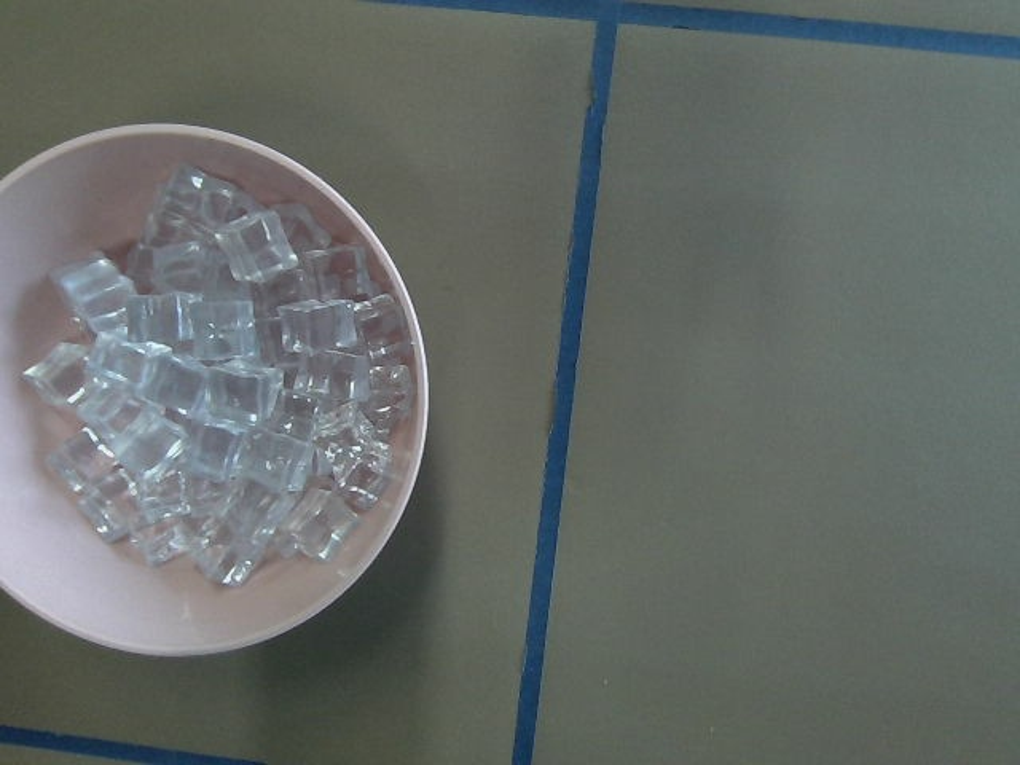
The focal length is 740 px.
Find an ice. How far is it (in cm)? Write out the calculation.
Position in the image: (58, 378)
Edge pixels: (42, 395), (85, 359)
Apparent span = sqrt((85 - 42)**2 + (395 - 359)**2) = 56 px
Actual span ~ 2.5 cm
Depth = focal length * actual span / apparent span = 740 * 2.5 / 56 = 33.0 cm
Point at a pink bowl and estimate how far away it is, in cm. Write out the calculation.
Position in the image: (75, 200)
Edge pixels: (214, 131), (214, 651)
Apparent span = 651 - 131 = 520 px
Actual span ~ 19.6 cm
Depth = focal length * actual span / apparent span = 740 * 19.6 / 520 = 27.9 cm
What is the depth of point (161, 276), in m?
0.318
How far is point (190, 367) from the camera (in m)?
0.311
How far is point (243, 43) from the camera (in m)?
0.362
